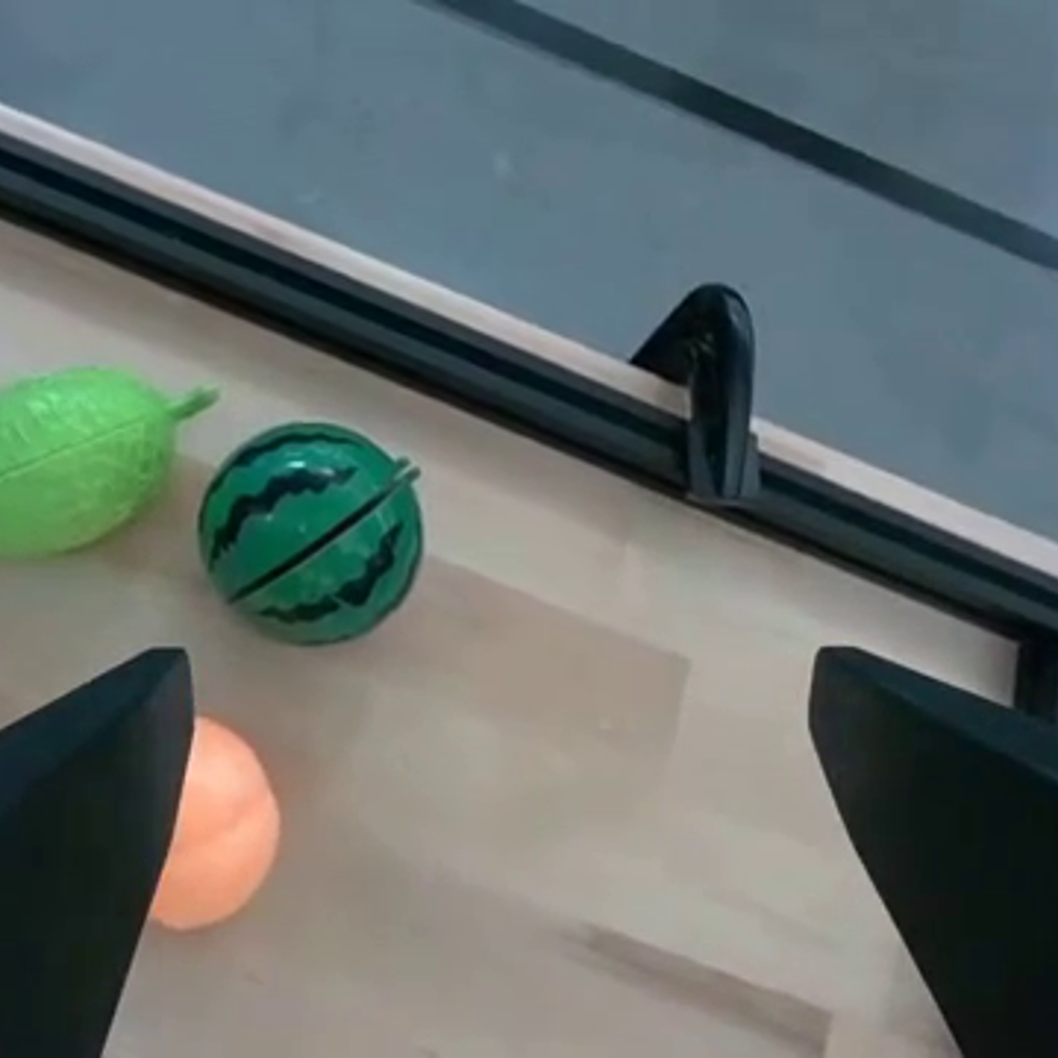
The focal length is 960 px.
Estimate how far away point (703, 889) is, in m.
0.290
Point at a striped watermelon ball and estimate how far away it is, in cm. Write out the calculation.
Location: (310, 524)
Endpoints: (198, 533), (421, 533)
Size in pixels = 421 - 198 = 223 px
Actual size ~ 5.9 cm
Depth = focal length * actual size / size in pixels = 960 * 5.9 / 223 = 25.4 cm
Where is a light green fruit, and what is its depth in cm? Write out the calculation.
Location: (48, 465)
Endpoints: (50, 374), (91, 539)
Size in pixels = sqrt((91 - 50)**2 + (539 - 374)**2) = 170 px
Actual size ~ 4.6 cm
Depth = focal length * actual size / size in pixels = 960 * 4.6 / 170 = 26.0 cm
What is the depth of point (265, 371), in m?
0.318
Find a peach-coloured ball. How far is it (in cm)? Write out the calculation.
Location: (224, 841)
Endpoints: (202, 926), (246, 746)
Size in pixels = sqrt((246 - 202)**2 + (926 - 746)**2) = 185 px
Actual size ~ 4.5 cm
Depth = focal length * actual size / size in pixels = 960 * 4.5 / 185 = 23.4 cm
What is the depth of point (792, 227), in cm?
151.9
